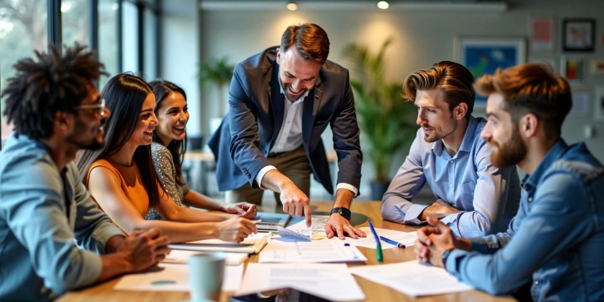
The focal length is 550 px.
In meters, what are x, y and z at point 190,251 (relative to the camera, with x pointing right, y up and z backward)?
(-0.33, -0.30, -1.61)

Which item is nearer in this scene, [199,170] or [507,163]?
[507,163]

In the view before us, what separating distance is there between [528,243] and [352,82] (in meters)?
5.80

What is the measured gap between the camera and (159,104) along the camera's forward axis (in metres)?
2.49

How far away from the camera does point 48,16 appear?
4.00 meters

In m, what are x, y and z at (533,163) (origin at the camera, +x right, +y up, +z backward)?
(0.61, -0.03, -1.43)

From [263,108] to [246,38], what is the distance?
200 inches

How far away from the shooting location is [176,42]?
7.30 m

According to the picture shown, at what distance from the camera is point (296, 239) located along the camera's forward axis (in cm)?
182

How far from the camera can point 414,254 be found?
1634 millimetres

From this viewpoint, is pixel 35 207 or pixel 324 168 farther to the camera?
pixel 324 168

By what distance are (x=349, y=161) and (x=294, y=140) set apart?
403 mm

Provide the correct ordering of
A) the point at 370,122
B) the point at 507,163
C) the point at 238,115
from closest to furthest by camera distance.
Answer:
the point at 507,163 → the point at 238,115 → the point at 370,122

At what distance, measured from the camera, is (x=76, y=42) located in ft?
4.59

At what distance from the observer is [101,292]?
1.23m

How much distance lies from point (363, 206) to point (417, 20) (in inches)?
210

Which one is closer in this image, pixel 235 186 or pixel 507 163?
pixel 507 163

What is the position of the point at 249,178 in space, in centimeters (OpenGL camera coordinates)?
(-22, -11, -228)

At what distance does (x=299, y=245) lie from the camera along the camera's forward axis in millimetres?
1727

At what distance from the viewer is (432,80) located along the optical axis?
2.08m

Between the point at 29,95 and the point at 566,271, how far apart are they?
1.34 metres

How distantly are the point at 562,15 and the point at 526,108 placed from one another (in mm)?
6855

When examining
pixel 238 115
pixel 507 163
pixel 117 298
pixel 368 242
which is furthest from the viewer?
pixel 238 115
